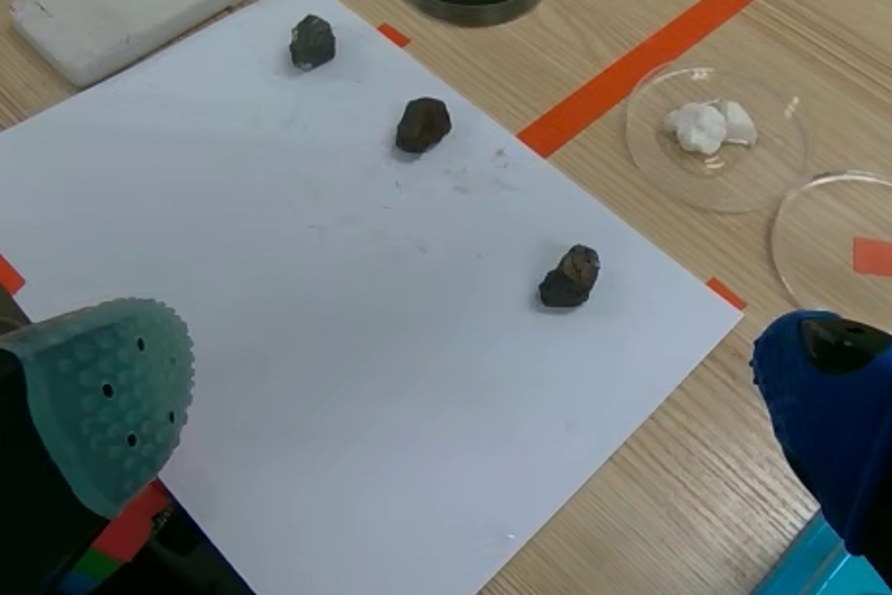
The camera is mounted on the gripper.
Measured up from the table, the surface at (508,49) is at 0mm.
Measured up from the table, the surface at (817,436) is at 184mm.
